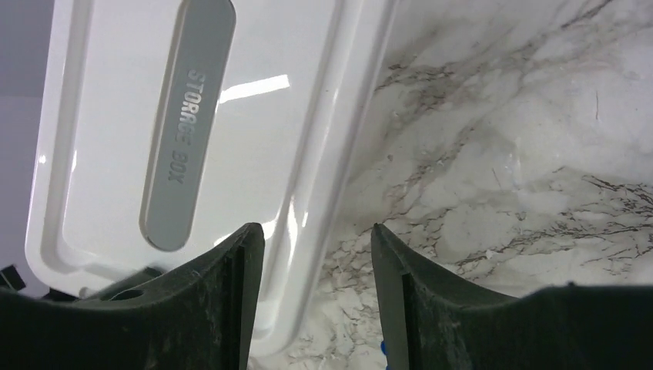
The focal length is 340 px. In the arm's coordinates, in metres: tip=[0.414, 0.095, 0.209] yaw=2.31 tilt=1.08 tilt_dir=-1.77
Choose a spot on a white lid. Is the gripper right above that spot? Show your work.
White lid: pixel (306, 44)
Where the gripper would land: (495, 194)
Error right in the picture ≈ -0.041 m
Error up in the picture ≈ 0.097 m
Picture right, in the arm's axes = (cos(yaw), sin(yaw)) = (cos(2.31), sin(2.31)) = (-0.674, 0.739)
Picture up, in the arm's axes = (-sin(yaw), cos(yaw)) = (-0.739, -0.674)
Move = error right × picture right + error up × picture up = -0.041 × (-0.674, 0.739) + 0.097 × (-0.739, -0.674) = (-0.044, -0.096) m
Target = tip + move = (0.414, 0.095) + (-0.044, -0.096) = (0.370, -0.001) m
Length of the move = √((-0.044)² + (-0.096)²) = 0.106 m
Lined up (within 0.02 m)? 0.106 ≥ 0.02, so no
